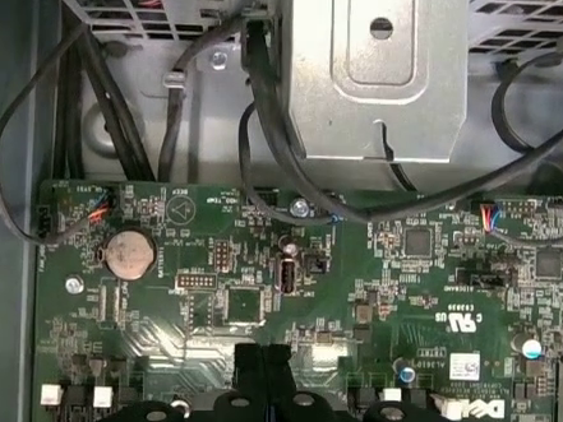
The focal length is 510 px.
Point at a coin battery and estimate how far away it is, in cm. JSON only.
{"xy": [132, 254], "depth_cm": 20.8}
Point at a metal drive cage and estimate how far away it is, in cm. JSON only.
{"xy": [375, 23], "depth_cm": 13.8}
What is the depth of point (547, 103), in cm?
23.5
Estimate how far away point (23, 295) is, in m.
0.207
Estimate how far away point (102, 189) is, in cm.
21.5
